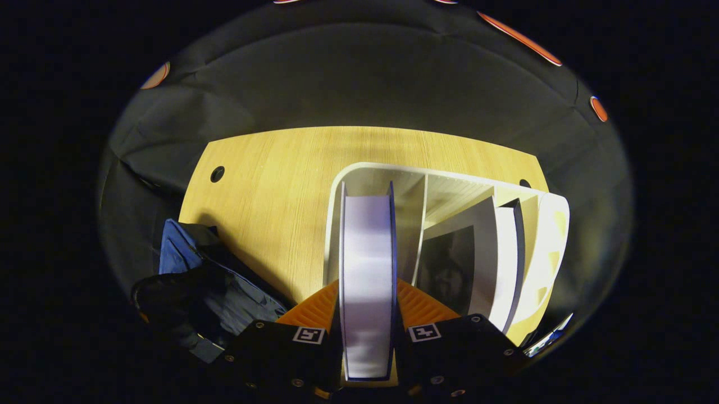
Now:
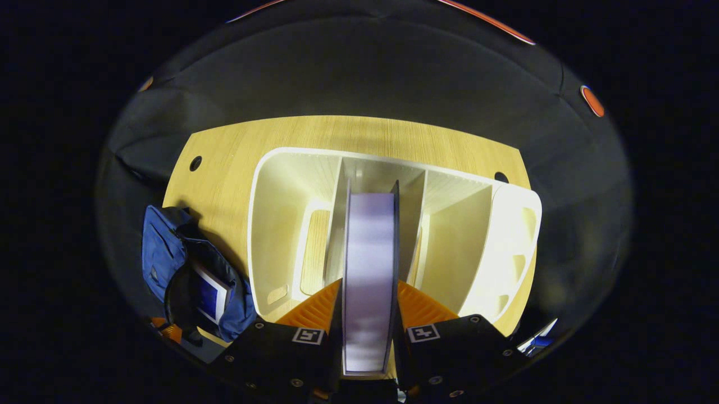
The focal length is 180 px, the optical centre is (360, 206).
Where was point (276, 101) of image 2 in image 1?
[312, 109]
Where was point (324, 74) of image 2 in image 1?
[371, 84]
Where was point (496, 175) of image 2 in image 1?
[521, 181]
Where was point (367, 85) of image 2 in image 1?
[411, 97]
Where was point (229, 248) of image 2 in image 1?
[265, 266]
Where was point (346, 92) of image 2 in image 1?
[388, 103]
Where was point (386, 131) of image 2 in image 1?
[422, 143]
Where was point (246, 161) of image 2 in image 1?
[279, 173]
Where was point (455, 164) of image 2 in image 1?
[485, 174]
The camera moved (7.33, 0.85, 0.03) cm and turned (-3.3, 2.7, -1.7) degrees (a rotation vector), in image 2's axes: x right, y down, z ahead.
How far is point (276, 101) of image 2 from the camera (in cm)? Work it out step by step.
Same point in image 1: (312, 109)
Lens distortion: too large to triangulate
Depth by eye ≈ 29.7 cm
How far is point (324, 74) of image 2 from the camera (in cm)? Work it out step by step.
Same point in image 1: (371, 84)
Lens distortion: too large to triangulate
Depth by eye ≈ 21.8 cm
